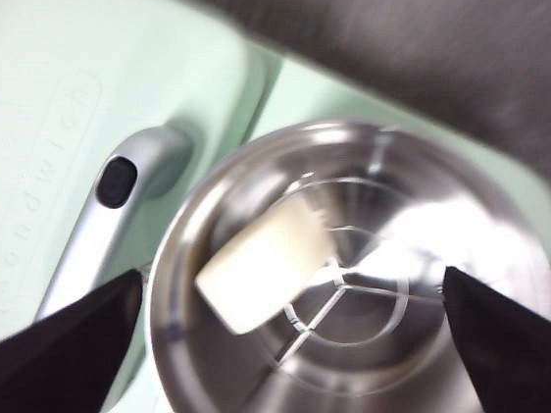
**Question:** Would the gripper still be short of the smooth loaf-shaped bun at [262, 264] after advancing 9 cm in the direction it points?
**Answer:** No.

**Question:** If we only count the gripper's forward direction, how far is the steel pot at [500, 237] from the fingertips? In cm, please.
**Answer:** 3.3 cm.

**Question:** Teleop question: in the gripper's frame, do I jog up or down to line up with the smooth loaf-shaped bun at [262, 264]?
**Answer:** Down.

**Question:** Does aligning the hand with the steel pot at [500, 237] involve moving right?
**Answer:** Yes.

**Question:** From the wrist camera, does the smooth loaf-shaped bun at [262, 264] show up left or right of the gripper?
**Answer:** Left.

